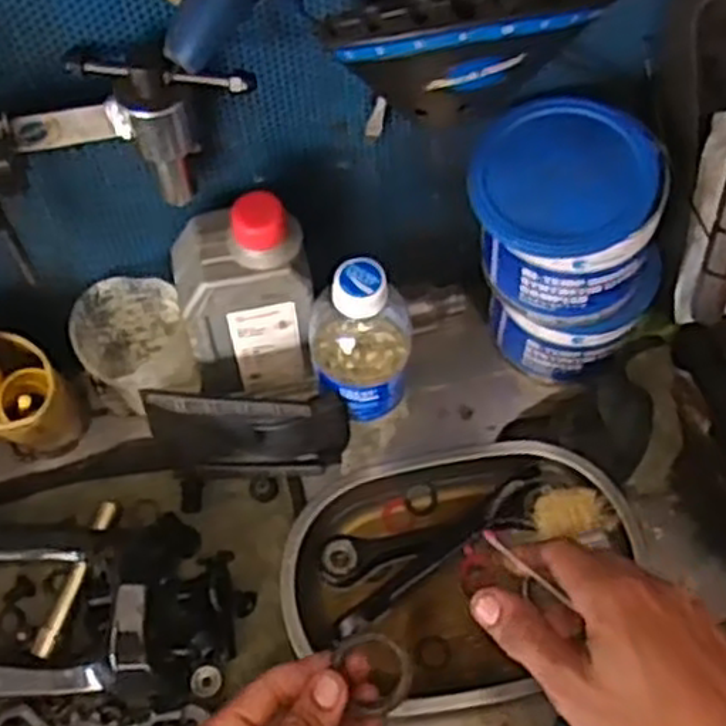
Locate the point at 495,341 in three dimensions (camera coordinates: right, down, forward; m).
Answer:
(0.096, -0.016, 0.679)

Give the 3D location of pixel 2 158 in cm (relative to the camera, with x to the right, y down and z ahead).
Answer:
(-17.3, -9.8, 44.6)

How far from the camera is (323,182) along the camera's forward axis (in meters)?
0.57

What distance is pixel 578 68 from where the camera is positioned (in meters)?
0.54

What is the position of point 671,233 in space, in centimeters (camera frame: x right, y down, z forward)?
(19.1, -8.0, 57.9)

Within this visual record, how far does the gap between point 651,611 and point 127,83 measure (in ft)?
1.15

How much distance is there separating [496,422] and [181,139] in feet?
0.98

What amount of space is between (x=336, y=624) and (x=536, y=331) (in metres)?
0.22

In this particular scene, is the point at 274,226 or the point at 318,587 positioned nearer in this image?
the point at 274,226

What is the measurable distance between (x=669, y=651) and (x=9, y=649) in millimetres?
399

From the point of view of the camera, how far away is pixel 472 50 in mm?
467

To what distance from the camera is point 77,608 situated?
58.3 centimetres

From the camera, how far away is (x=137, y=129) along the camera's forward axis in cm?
46.5

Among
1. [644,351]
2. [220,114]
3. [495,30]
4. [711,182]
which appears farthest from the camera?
[644,351]

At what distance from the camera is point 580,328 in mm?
583

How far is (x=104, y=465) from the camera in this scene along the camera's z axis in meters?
0.64

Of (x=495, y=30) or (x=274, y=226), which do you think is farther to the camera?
(x=274, y=226)

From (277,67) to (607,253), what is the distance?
20.4 cm

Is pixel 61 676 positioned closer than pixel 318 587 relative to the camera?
Yes

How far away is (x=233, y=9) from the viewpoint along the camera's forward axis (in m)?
0.38

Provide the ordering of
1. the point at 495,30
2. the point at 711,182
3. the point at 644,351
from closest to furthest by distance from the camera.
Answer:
the point at 495,30, the point at 711,182, the point at 644,351

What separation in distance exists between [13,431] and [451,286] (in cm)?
31.7

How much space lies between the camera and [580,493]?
591 mm
